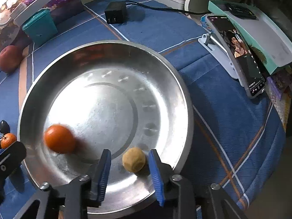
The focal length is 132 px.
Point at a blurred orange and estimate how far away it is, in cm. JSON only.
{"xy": [59, 138], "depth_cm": 13.9}
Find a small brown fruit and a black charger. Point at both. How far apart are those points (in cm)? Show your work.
Small brown fruit: pixel (133, 159), depth ≈ 13.1 cm
Black charger: pixel (115, 13), depth ≈ 21.8 cm
Difference across the image ≈ 27.4 cm
Depth difference = 21.8 − 13.1 = 8.7 cm
Total distance = √(difference across the image² + depth difference²) = √(27.4² + 8.7²) = 28.7 cm
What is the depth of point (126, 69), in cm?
18.9
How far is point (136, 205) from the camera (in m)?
0.10
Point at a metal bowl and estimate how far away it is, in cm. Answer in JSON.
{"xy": [174, 91], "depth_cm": 14.7}
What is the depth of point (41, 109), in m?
0.18
